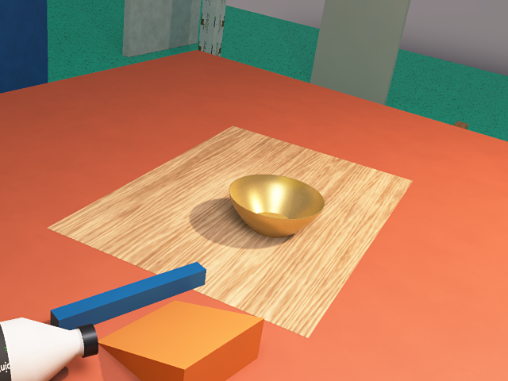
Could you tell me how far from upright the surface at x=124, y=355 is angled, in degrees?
1
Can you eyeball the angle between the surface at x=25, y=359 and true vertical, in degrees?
36
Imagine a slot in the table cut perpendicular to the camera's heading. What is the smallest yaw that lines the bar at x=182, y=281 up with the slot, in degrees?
40
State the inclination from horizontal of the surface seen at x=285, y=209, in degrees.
47
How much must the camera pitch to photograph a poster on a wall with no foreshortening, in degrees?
26
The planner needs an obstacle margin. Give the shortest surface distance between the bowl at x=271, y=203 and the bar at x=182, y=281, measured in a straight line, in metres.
0.12
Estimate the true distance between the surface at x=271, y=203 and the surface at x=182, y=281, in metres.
0.26
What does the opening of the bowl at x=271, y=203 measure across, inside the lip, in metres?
0.14
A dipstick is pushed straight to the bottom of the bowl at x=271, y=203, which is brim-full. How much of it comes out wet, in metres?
0.05
